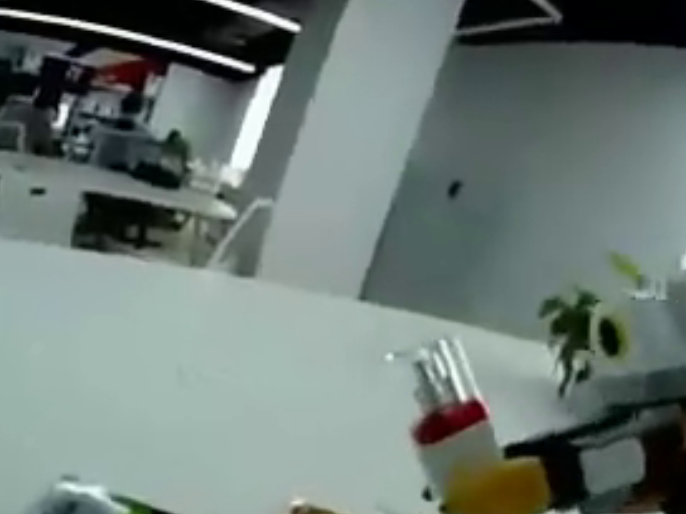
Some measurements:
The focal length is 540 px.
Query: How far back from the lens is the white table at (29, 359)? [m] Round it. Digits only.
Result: 0.53
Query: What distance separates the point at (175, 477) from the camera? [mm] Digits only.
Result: 411
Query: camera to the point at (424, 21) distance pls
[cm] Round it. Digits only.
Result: 305
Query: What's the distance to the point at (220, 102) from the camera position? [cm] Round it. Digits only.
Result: 599
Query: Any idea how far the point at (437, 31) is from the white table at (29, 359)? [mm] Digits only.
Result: 3136
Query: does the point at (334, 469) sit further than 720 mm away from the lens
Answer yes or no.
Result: No.
